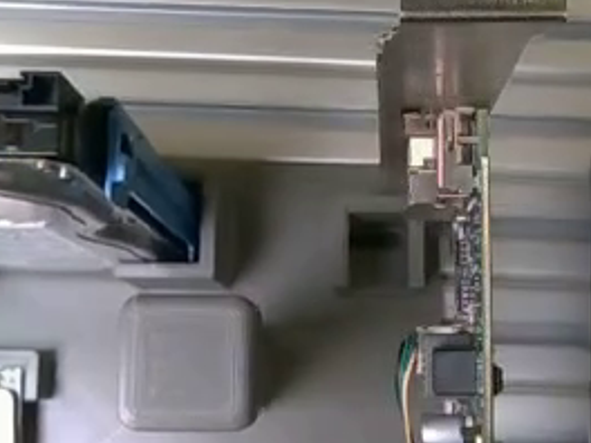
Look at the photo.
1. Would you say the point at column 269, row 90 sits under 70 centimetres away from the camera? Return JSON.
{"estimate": true}
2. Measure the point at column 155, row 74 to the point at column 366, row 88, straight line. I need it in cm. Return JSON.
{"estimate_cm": 8.1}
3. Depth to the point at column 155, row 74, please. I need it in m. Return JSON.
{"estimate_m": 0.349}
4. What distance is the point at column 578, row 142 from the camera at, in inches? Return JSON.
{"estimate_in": 13.1}
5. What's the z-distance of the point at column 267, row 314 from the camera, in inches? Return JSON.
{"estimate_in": 12.8}
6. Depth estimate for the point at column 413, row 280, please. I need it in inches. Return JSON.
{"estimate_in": 12.1}
